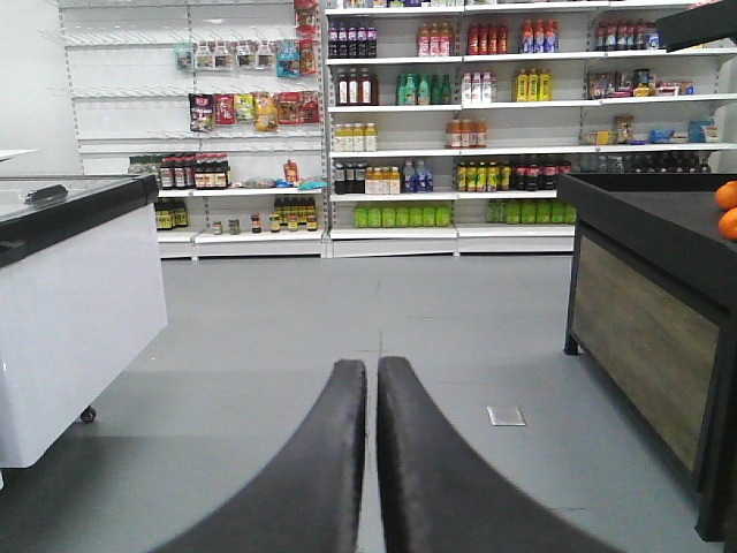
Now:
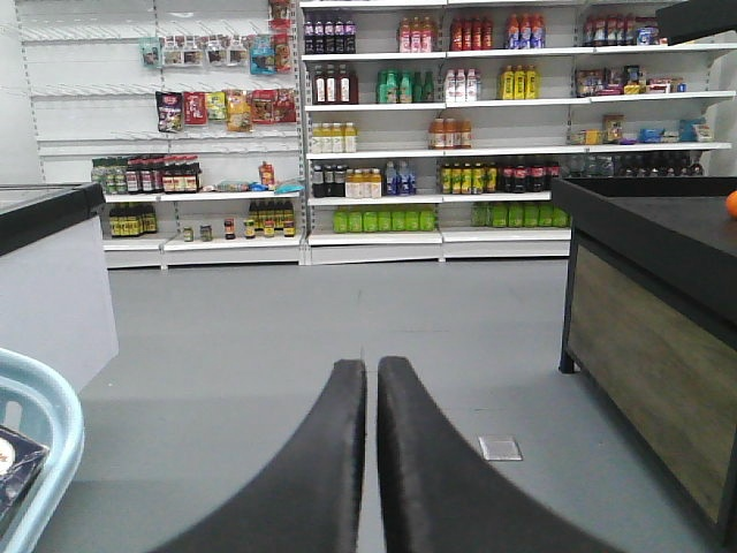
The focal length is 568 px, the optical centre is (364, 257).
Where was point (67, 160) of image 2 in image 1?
[105, 158]
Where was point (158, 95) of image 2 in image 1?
[191, 96]
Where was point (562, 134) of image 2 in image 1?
[574, 134]
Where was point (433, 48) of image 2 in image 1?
[450, 53]
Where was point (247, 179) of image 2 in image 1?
[272, 176]
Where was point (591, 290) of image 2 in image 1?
[592, 276]
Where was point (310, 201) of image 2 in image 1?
[332, 197]
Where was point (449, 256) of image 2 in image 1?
[464, 250]
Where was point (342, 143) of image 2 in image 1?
[363, 142]
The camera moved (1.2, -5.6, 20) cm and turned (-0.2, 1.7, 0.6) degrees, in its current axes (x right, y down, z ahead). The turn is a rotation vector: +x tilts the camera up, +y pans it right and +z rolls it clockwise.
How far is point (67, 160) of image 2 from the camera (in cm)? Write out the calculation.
In image 1: (105, 158)
Lens distortion: small
With the camera's turn undone = (105, 158) rotated by (0.2, -1.7, -0.6) degrees = (83, 157)
Parallax in x = 83 - 67 = 16 px
Pixels from centre = 83 - 364 = -281 px
Depth = (focal length * move right - pixels from centre * move ahead) / parallax = (568 * 1.2 - (-281) * 20) / 16 = (681.6 - (-5620)) / 16 = 6301.6 / 16 = 393.9 cm
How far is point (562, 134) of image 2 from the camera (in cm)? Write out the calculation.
In image 1: (574, 134)
Lens distortion: small
With the camera's turn undone = (574, 134) rotated by (0.2, -1.7, -0.6) degrees = (554, 131)
Parallax in x = 554 - 562 = -8 px, too small to triangulate
Depth ≈ 388.5 cm
